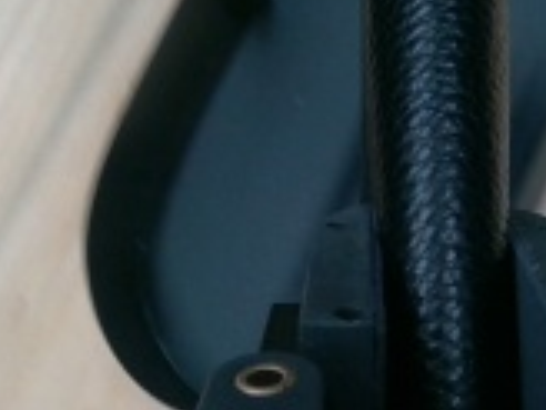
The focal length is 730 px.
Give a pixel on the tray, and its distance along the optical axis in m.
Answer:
(228,161), 0.288 m

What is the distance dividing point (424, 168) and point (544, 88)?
155mm

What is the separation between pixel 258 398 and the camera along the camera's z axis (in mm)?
70

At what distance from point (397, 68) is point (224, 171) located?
0.623 ft

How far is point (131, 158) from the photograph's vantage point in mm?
285

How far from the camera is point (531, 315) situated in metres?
0.084

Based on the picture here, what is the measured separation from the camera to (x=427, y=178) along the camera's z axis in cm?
9.5

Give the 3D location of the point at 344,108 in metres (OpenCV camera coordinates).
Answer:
(0.027, -0.036, 0.269)

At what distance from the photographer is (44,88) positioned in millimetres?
360

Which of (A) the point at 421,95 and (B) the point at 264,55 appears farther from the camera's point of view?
(B) the point at 264,55

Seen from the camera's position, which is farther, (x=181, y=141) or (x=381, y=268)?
(x=181, y=141)

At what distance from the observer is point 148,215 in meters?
0.294

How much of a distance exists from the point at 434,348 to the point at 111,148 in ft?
0.683

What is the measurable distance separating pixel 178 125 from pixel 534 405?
0.234m

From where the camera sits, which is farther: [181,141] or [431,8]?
[181,141]

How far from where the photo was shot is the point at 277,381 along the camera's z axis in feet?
0.245

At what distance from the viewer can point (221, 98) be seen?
0.300m

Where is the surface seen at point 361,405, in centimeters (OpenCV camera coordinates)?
(1.0, 2.2, 7.8)
